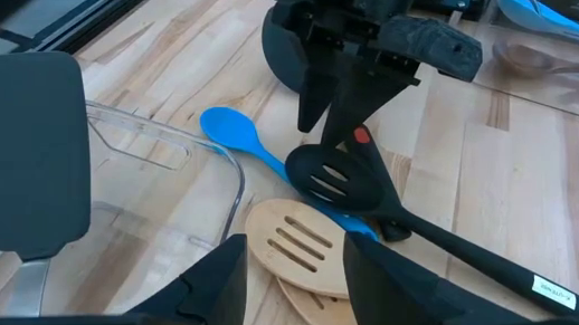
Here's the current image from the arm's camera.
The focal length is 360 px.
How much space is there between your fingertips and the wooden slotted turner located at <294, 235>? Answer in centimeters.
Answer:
16.7cm.
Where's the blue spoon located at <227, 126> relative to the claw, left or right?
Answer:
Left.
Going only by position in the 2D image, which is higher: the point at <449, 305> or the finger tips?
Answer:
The finger tips.
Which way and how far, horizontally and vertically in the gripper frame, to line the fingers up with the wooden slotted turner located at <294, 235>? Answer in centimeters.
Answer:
1.1cm to the right / 7.3cm down.
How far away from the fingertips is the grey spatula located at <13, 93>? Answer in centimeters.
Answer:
20.6cm.
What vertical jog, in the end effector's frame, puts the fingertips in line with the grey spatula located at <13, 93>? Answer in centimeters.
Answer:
3.5cm up.
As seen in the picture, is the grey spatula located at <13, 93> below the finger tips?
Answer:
No.
